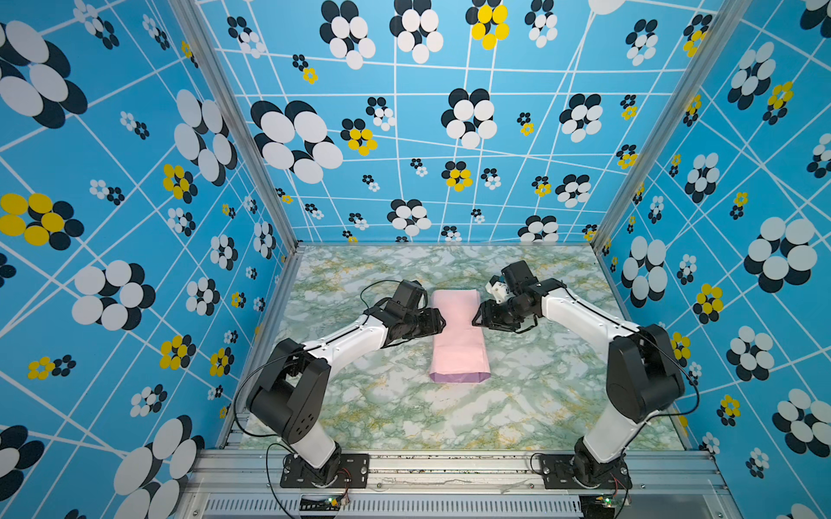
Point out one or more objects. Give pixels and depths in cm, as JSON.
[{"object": "aluminium front rail frame", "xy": [404, 485], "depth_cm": 74.0}]
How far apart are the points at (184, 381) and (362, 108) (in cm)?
81.6
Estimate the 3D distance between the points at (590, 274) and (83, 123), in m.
1.318
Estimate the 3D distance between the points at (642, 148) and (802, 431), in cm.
77.0
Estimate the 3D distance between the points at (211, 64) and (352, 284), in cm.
69.4
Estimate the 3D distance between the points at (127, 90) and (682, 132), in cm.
125.7
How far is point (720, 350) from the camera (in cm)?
74.6
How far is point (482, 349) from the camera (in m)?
0.864
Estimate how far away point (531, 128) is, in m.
0.923
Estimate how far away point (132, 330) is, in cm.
60.1
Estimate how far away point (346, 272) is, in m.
1.146
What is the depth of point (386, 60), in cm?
80.0
